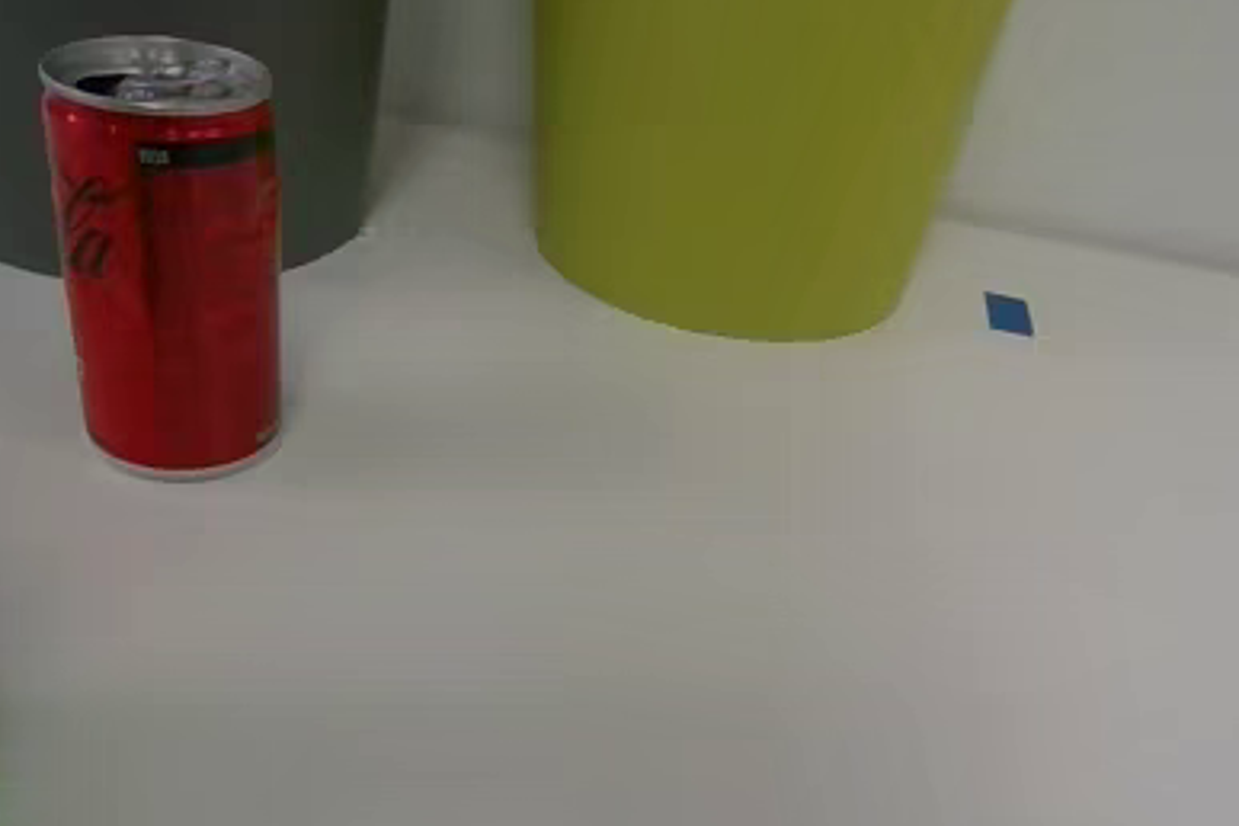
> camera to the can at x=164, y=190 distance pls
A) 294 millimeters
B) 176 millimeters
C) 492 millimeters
A
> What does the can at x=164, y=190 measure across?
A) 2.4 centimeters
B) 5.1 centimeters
B
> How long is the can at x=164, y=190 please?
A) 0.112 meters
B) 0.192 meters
A
